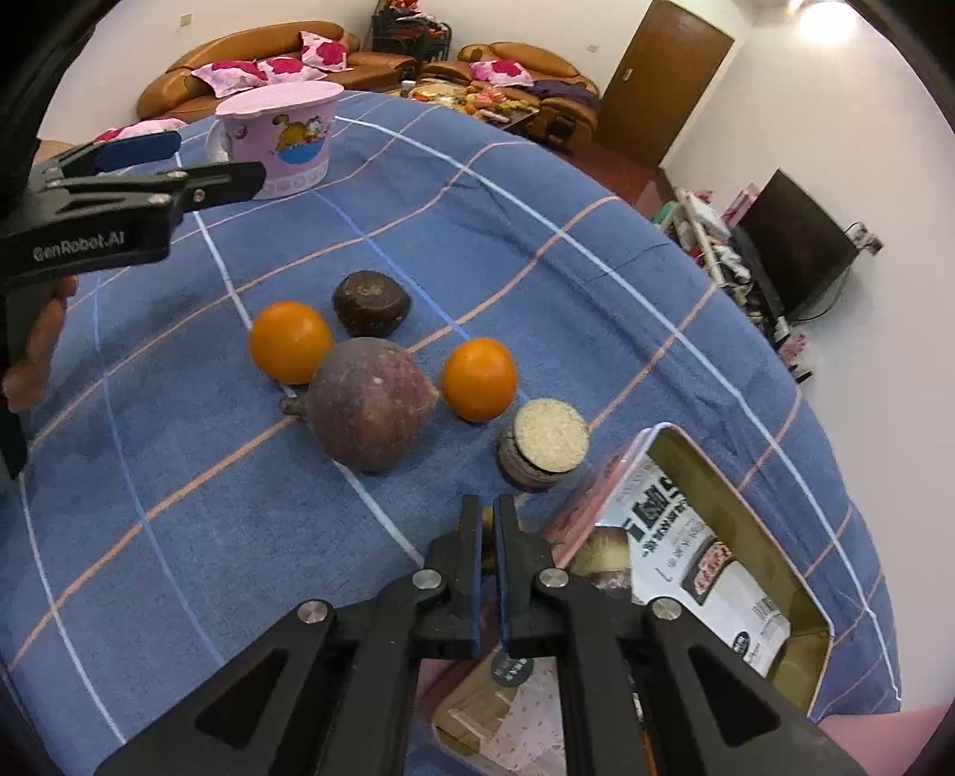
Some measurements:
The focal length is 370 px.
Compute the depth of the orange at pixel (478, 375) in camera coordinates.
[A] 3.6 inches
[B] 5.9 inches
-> B
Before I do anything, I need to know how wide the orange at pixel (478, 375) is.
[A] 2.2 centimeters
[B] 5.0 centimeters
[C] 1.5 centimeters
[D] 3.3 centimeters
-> D
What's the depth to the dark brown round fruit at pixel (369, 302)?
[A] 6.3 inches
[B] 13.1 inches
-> A
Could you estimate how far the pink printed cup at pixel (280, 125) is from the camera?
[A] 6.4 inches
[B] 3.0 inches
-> A
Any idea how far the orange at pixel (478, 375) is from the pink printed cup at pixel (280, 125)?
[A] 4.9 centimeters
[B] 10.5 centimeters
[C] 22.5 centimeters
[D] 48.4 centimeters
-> C
